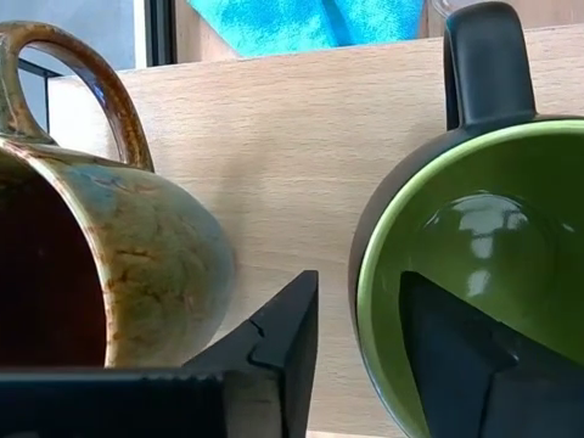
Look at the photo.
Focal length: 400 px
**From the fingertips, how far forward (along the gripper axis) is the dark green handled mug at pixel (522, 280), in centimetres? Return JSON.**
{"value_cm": 3.2}

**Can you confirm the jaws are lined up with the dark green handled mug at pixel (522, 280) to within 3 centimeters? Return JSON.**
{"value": false}

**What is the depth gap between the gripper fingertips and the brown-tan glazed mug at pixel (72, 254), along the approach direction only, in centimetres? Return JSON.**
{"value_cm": 6.5}

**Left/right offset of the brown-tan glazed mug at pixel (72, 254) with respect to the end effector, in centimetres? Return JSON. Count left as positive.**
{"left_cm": 12.7}

